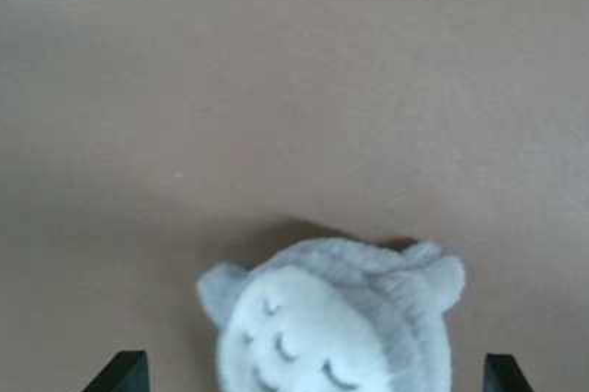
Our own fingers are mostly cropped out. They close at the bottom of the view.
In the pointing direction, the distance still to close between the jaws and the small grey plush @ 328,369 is 15mm.
